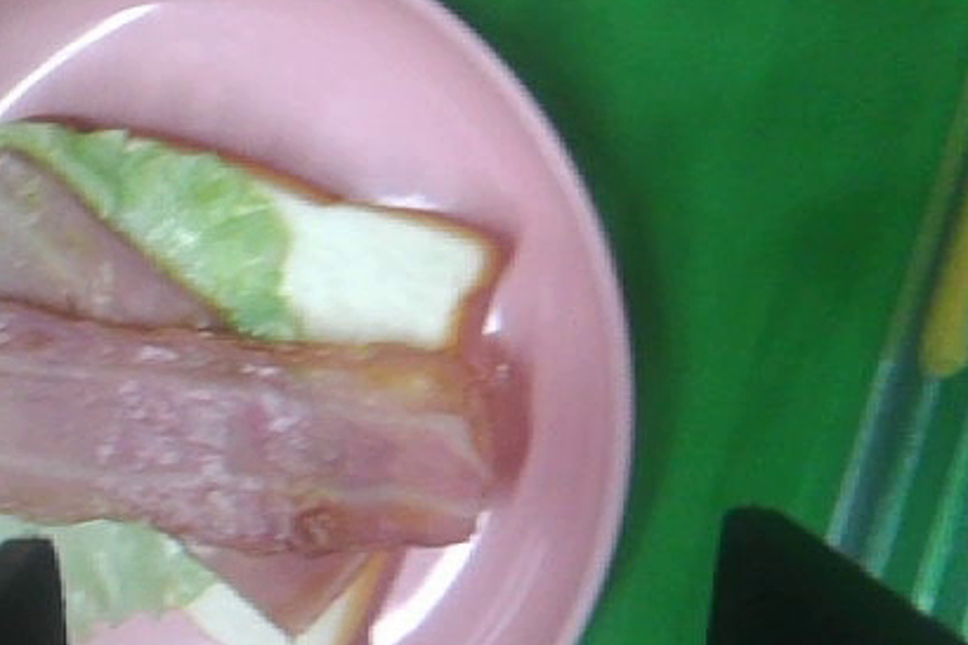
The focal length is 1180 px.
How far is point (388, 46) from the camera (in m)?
0.266
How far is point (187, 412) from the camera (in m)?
0.263
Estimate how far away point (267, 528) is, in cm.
25.8
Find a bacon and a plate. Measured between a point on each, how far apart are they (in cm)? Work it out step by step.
Bacon: pixel (223, 440), depth ≈ 26.1 cm
Plate: pixel (251, 36), depth ≈ 28.1 cm
Gap across the image ≈ 9.4 cm
Depth gap = 28.1 - 26.1 = 2.0 cm
Total distance = sqrt(gap across the image^2 + depth gap^2) = sqrt(9.4^2 + 2.0^2) = 9.6 cm
